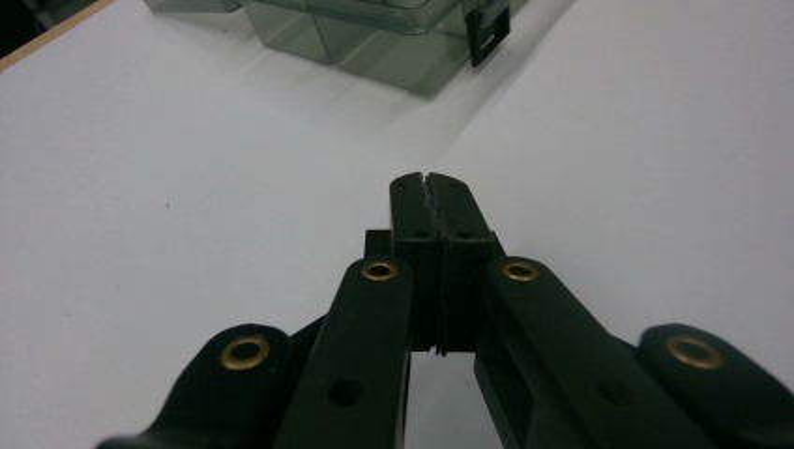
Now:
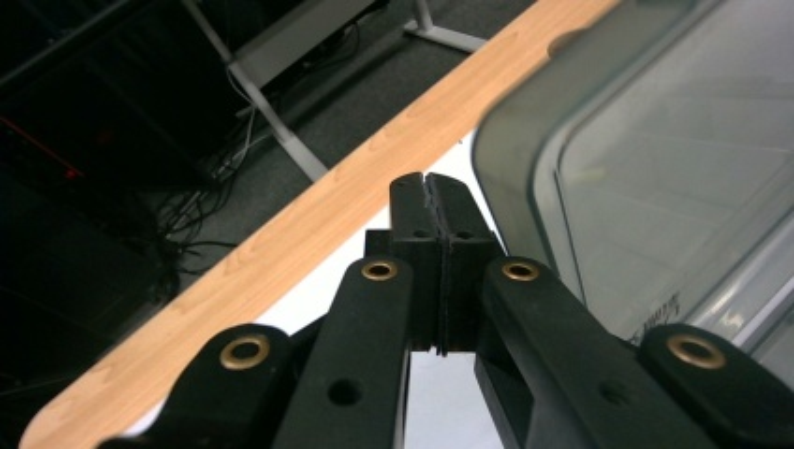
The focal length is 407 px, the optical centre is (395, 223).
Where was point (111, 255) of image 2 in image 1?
out of view
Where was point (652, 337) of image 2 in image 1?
on the gripper
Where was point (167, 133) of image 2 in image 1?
out of view
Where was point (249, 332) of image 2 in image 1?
on the gripper
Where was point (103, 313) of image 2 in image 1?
out of view
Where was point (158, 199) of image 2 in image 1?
out of view
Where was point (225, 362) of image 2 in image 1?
on the gripper
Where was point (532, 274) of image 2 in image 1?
on the gripper
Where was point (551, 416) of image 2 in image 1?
on the gripper
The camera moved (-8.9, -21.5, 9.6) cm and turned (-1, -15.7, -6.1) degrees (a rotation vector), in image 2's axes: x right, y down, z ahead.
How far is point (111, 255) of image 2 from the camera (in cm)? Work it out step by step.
Match in image 1: out of view, so can't triangulate
Depth ≈ 115.3 cm
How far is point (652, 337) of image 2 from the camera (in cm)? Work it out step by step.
Match in image 1: it moves with the camera, so can't triangulate
Depth ≈ 6.2 cm
